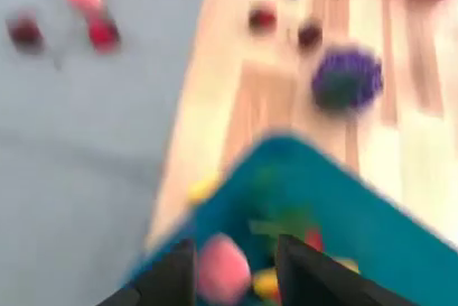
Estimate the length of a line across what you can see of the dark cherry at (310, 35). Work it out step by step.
Actual size: about 2.3 cm
Edges: (310, 21), (310, 49)
Apparent size = 49 - 21 = 28 px
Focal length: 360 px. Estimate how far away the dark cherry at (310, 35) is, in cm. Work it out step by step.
Distance from the camera = focal length * actual size / apparent size = 360 * 2.3 / 28 = 29.6 cm
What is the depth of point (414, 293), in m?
0.197
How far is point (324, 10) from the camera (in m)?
0.354
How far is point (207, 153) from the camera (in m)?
0.256
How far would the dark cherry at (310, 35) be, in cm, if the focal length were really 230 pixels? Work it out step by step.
Distance from the camera = focal length * actual size / apparent size = 230 * 2.3 / 28 = 18.9 cm
